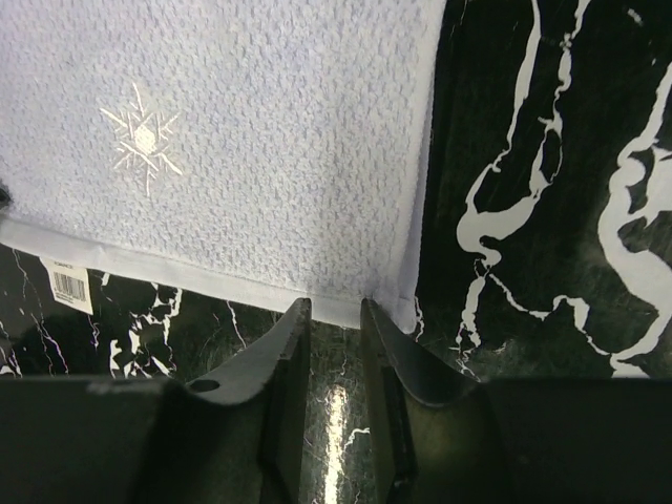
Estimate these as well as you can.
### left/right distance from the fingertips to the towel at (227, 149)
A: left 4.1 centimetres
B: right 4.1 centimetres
A

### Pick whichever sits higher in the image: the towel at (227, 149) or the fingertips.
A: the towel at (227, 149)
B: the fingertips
A

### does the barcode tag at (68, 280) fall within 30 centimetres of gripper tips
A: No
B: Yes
B

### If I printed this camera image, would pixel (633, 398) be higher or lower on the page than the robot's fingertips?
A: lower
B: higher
A

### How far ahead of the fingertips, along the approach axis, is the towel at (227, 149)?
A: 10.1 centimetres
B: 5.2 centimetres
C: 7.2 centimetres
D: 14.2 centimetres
B

